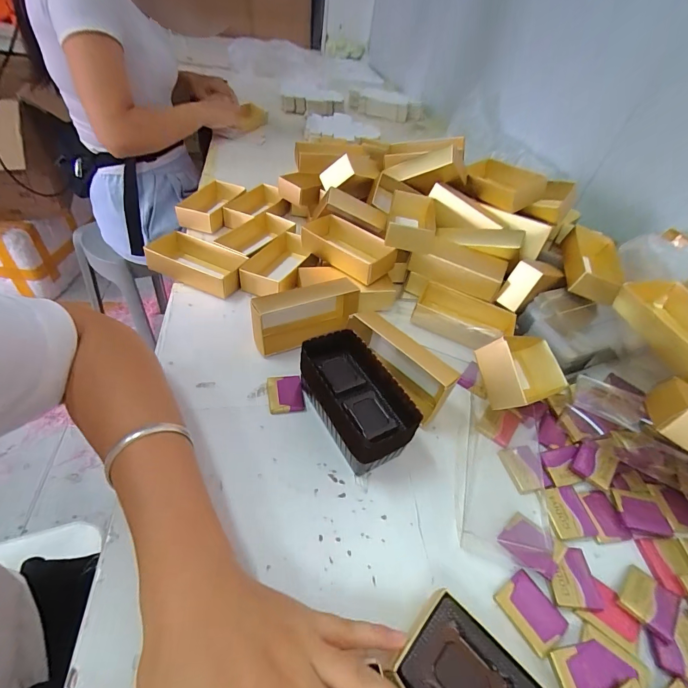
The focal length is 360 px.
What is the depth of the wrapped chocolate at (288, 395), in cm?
34.7
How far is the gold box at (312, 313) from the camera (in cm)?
38.9
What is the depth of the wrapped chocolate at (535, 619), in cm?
24.5
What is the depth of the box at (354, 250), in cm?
46.3
